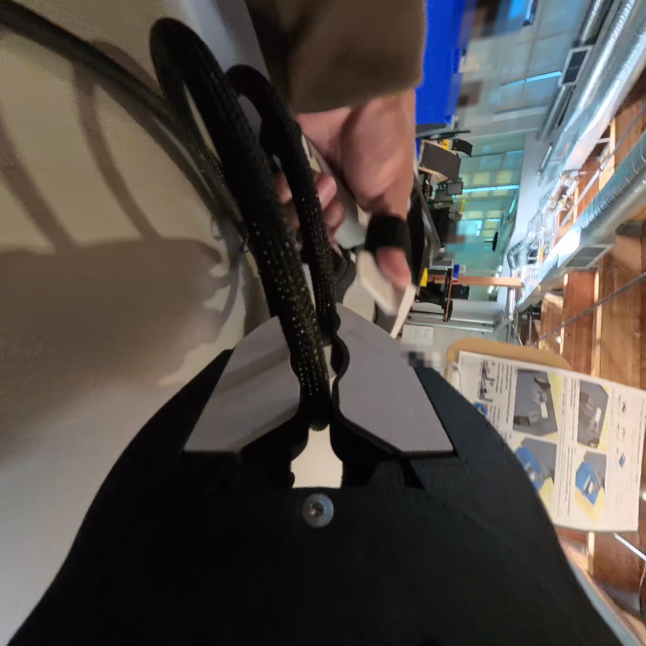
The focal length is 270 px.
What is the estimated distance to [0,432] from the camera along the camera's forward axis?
9.7 cm

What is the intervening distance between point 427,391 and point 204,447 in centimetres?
6.1

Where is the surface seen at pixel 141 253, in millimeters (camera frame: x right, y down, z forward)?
(-89, -34, 132)

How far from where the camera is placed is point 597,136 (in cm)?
437.7

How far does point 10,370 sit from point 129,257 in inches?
2.38

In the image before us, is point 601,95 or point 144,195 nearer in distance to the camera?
point 144,195

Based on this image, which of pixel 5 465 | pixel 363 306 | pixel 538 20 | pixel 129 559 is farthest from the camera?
pixel 538 20

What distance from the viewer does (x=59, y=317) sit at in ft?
0.353

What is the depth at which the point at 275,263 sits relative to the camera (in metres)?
0.065

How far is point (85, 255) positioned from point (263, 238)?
3.86 inches

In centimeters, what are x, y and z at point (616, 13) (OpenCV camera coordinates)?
(398.5, -420.0, 368.0)

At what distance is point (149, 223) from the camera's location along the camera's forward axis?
0.134 m

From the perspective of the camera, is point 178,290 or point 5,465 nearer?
point 5,465

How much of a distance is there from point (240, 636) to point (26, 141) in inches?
5.93

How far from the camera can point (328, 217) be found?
0.182 meters

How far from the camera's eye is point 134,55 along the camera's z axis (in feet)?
0.390

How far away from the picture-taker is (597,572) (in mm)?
3098
